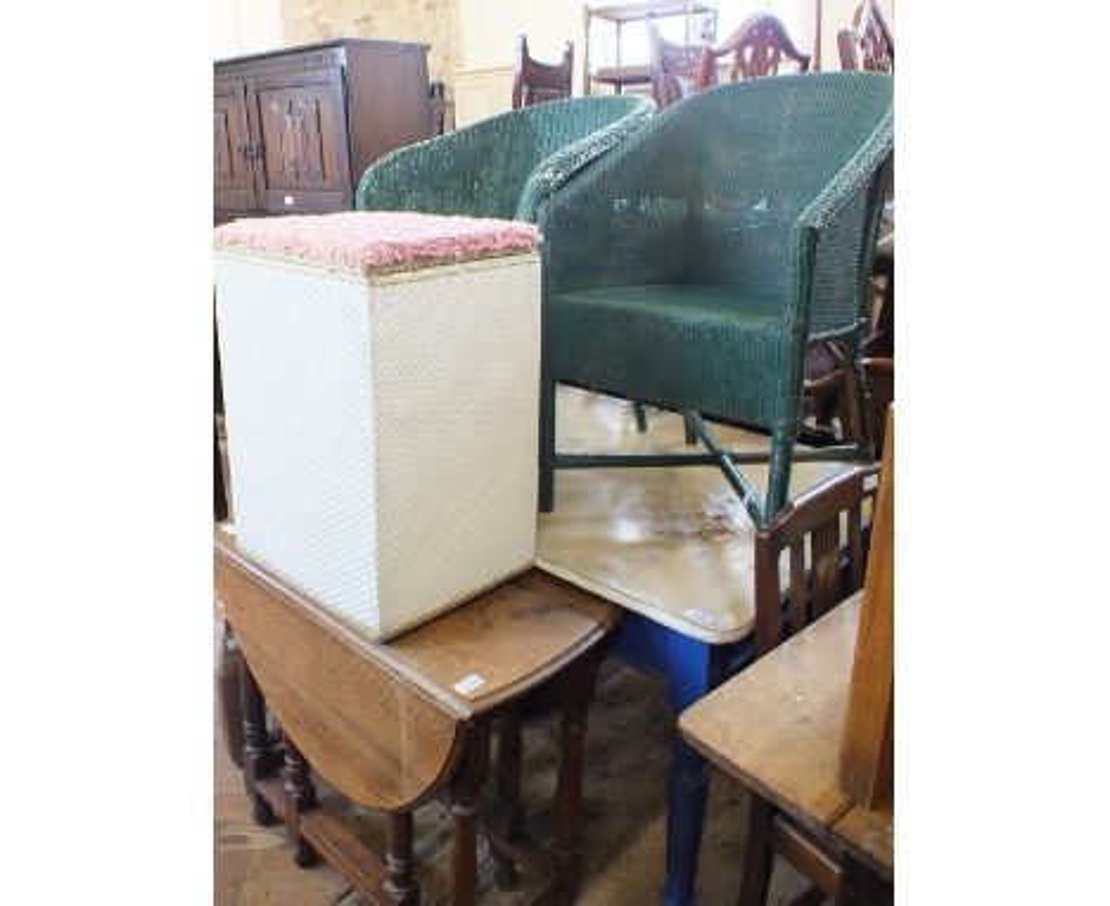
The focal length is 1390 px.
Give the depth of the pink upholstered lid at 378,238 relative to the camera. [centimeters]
173.6

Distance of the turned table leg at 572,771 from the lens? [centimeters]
201.6

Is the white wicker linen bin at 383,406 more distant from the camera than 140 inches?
no

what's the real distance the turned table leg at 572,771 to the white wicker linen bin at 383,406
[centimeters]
63.7

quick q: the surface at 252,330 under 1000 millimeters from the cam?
no

